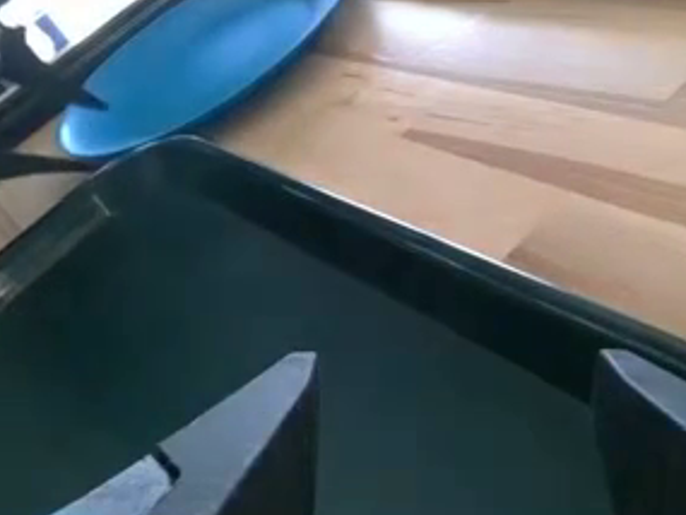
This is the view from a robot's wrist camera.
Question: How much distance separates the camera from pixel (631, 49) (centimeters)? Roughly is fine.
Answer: 35

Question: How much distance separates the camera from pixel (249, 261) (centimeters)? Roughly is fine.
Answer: 37

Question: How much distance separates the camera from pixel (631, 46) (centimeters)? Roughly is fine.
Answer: 35

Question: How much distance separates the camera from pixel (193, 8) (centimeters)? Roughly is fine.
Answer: 68

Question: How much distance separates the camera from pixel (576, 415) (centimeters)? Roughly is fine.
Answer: 22

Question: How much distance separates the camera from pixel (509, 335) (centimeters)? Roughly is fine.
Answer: 25

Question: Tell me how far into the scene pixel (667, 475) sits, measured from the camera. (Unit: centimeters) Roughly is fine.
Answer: 8

